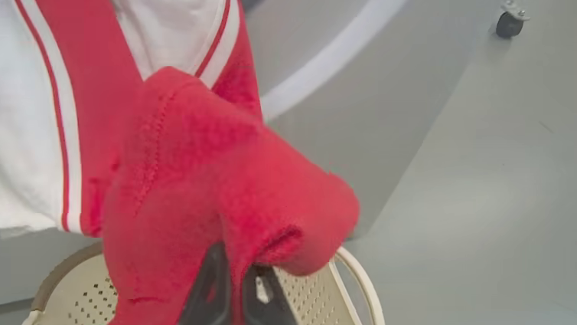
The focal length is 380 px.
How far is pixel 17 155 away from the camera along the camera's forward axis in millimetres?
159

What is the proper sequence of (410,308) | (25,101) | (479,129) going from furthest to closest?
1. (479,129)
2. (410,308)
3. (25,101)

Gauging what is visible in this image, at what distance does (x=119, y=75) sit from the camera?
16.8cm

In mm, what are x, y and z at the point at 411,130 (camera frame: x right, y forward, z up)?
(102, 337, 25)

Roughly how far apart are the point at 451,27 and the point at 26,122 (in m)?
0.243

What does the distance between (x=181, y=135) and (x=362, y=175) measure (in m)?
0.281

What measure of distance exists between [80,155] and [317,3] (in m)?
0.157

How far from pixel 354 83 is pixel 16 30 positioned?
0.651 ft

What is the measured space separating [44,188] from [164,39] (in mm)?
92

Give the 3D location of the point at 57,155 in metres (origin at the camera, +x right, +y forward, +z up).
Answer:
(-0.108, 0.163, 0.004)

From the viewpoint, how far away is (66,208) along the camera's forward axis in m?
0.163

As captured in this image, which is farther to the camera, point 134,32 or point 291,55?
point 291,55

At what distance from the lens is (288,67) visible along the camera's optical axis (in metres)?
0.257

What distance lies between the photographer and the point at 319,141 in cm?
31.3

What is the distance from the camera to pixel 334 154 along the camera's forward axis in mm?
337

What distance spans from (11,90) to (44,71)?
0.69 inches

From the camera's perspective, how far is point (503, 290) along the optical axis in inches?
22.97

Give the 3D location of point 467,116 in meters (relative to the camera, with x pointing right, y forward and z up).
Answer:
(0.367, 0.847, 0.092)

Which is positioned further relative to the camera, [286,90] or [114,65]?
[286,90]

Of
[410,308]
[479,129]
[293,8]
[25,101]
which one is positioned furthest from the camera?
[479,129]

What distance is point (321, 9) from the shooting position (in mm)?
233

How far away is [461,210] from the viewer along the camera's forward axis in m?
0.660
